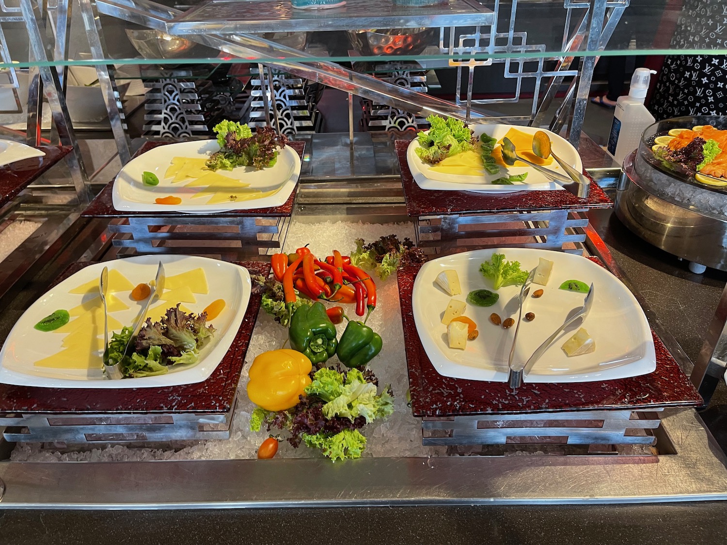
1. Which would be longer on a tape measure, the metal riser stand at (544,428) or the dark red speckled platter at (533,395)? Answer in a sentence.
The dark red speckled platter is the bigger object.
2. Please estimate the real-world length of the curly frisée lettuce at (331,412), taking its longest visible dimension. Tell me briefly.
Roughly 7.2 inches.
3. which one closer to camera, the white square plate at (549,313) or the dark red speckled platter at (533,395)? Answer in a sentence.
The dark red speckled platter is nearer the lens.
